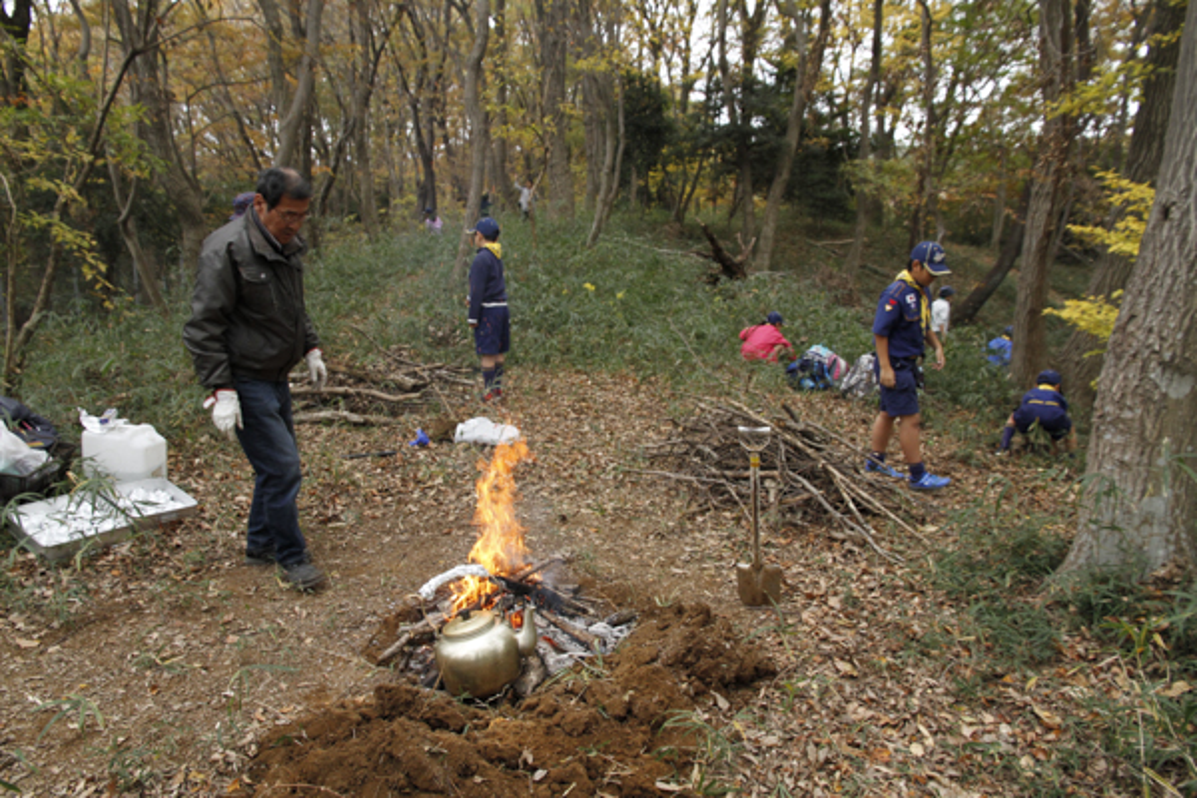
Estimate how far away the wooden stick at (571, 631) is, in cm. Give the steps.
Opposite edges: (535, 608), (599, 650)
Actual size ≈ 41.1 cm
Apparent size = √((599 − 535)² + (650 − 608)²) = 77 px
Focal length ≈ 630 px
Depth = focal length × actual size / apparent size = 630 × 41.1 / 77 = 336.3 cm
